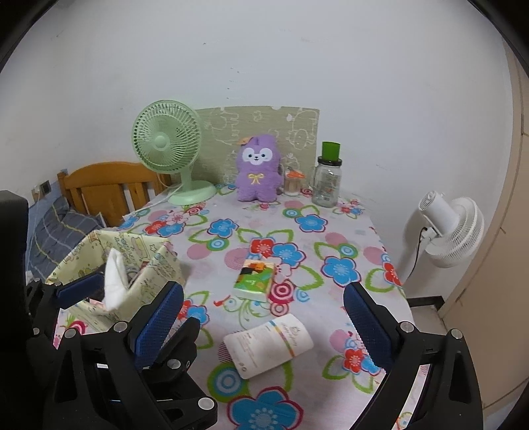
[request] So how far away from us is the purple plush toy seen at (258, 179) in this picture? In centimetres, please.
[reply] 57.7cm
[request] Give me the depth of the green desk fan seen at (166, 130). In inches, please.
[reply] 17.4in
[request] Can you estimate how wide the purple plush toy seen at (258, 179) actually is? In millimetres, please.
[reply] 124mm
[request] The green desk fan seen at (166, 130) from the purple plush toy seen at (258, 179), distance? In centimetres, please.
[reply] 29.5cm
